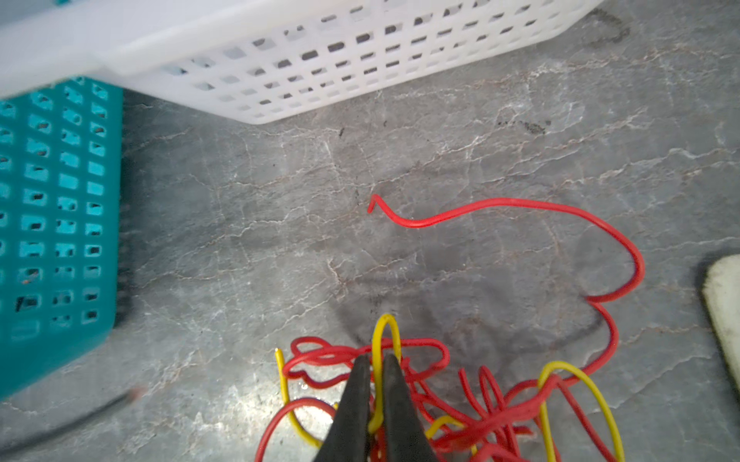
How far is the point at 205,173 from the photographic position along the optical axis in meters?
0.163

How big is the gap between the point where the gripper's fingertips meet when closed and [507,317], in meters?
0.081

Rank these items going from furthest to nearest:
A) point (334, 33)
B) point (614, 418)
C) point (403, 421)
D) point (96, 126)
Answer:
point (96, 126), point (614, 418), point (334, 33), point (403, 421)

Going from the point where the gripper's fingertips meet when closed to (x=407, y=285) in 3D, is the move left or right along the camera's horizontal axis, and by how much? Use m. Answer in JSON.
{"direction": "right", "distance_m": 0.019}

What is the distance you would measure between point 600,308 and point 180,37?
7.35 inches

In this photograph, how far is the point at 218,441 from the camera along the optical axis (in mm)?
145

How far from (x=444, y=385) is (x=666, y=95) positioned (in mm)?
186

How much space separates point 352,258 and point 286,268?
0.040 m

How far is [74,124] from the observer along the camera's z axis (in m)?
0.133

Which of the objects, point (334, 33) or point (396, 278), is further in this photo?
point (396, 278)

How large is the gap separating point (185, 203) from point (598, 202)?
23.8 cm

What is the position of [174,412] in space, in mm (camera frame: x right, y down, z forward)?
(-116, 103, 150)

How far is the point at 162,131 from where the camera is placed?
170 mm

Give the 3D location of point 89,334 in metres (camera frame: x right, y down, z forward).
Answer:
(-0.147, 0.055, 0.134)

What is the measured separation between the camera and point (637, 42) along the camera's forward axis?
14.2cm

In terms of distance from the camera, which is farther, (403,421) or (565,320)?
(565,320)

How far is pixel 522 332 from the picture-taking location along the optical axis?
13.3 centimetres

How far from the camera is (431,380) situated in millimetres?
136

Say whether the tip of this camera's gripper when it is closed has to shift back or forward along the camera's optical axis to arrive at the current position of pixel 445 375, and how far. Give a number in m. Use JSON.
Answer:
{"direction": "forward", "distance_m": 0.041}

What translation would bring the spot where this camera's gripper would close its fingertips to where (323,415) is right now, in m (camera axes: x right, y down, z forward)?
(-0.027, 0.048, 0.046)

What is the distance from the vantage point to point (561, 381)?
0.124 metres

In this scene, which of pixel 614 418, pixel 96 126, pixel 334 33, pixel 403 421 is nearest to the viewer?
pixel 403 421

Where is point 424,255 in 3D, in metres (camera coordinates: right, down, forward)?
(0.028, 0.017, 0.143)

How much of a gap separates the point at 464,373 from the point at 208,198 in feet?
0.574

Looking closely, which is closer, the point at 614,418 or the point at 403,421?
the point at 403,421

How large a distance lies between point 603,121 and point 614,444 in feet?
0.499

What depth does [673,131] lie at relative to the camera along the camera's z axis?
13.5 centimetres
